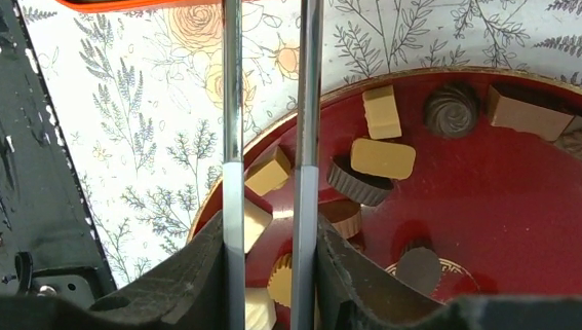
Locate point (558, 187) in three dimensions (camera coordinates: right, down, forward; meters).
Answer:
(0.146, 0.012, 0.246)

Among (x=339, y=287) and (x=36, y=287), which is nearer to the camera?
(x=339, y=287)

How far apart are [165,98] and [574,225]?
244mm

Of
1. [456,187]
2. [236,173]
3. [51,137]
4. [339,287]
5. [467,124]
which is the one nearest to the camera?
[339,287]

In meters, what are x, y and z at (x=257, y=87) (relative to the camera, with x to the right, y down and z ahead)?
(-0.019, -0.044, 0.251)

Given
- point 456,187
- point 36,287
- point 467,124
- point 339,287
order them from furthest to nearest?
1. point 36,287
2. point 456,187
3. point 467,124
4. point 339,287

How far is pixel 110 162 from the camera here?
27.9 cm

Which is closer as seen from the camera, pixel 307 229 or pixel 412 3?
pixel 307 229

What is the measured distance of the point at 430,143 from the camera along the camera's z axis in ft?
0.80

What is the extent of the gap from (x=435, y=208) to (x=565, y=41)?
0.11 meters

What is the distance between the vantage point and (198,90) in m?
0.26

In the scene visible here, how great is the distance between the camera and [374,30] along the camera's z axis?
0.23m

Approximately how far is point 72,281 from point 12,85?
13.8 centimetres

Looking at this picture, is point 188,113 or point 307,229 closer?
point 307,229

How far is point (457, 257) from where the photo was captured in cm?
26.8

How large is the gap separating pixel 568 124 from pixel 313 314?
0.17 metres

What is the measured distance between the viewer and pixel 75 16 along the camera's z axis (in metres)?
0.25

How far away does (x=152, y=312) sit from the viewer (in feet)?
0.22

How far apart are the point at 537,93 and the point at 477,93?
0.087ft

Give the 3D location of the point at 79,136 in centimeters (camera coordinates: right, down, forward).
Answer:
(-13.4, -1.8, 27.5)

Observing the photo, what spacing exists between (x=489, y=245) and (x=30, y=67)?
0.29 m

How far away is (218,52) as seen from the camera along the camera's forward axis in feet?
0.81

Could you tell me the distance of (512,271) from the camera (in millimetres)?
267
